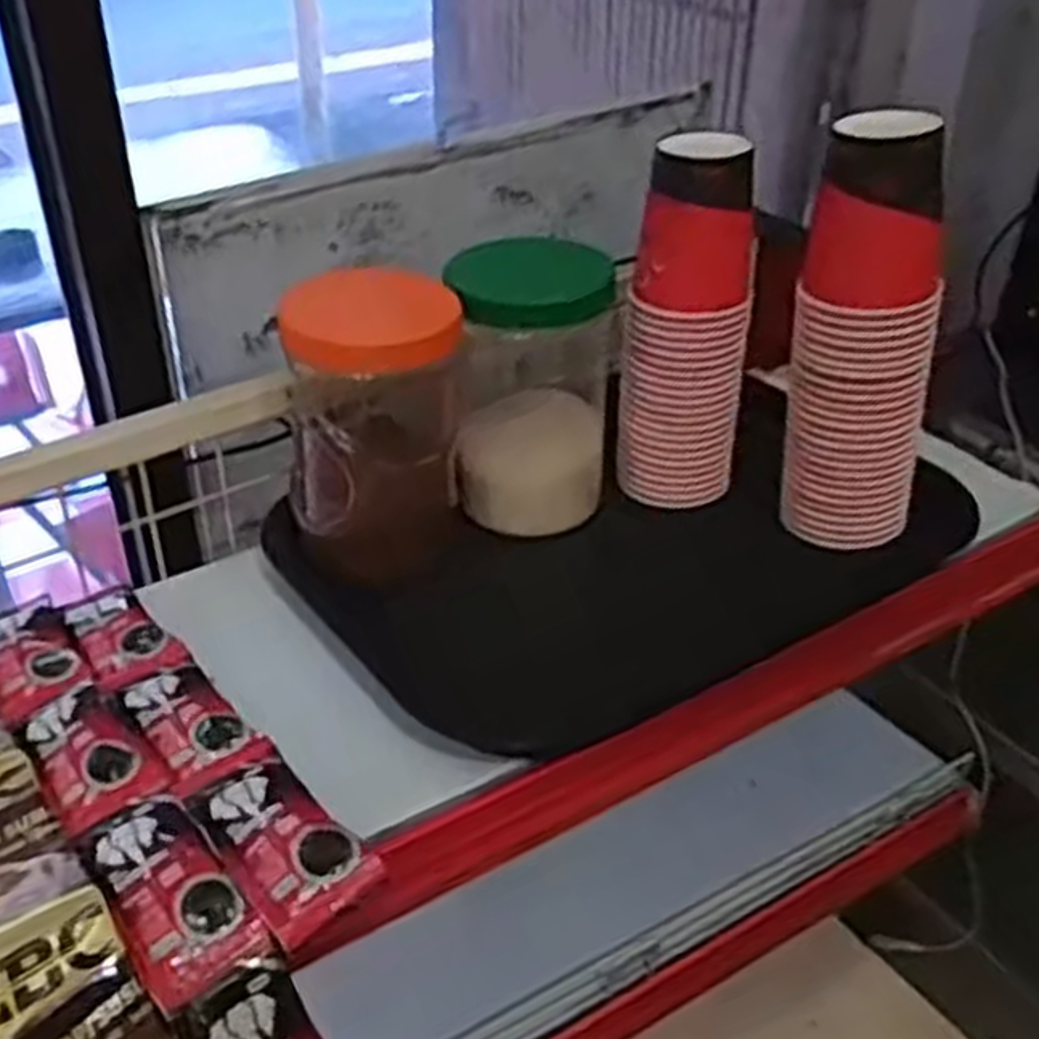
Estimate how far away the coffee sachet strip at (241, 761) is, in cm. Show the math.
Edge pixels: (114, 594), (339, 915)
Real size ≈ 19.2 cm
Apparent size = sqrt((339 - 114)^2 + (915 - 594)^2) = 392 px
Focal length ≈ 1150 px
Depth = focal length * real size / apparent size = 1150 * 19.2 / 392 = 56.3 cm
